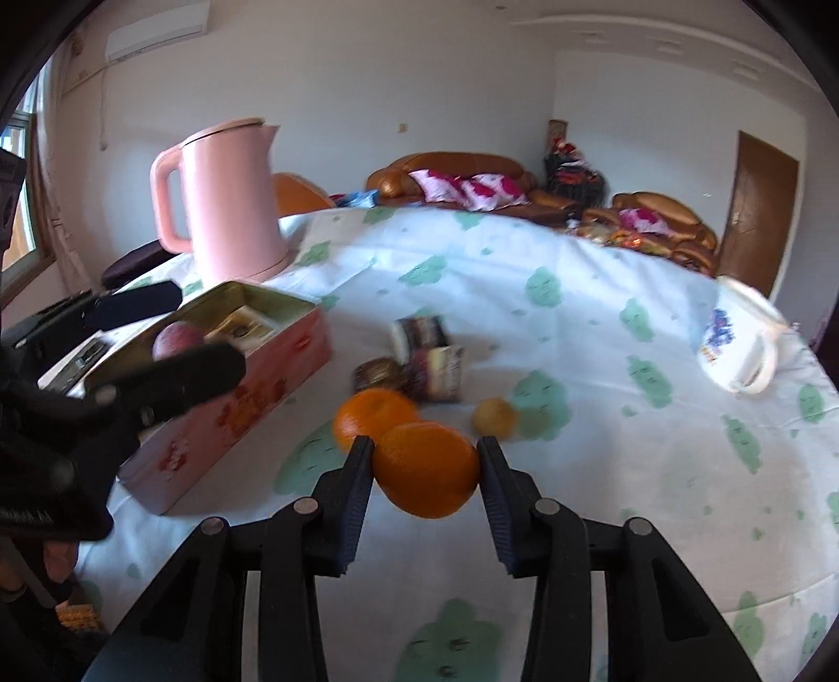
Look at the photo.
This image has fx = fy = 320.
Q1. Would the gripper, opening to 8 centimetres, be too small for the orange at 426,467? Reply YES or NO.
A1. NO

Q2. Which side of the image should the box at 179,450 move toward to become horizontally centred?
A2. right

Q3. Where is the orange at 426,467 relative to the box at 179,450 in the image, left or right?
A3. right

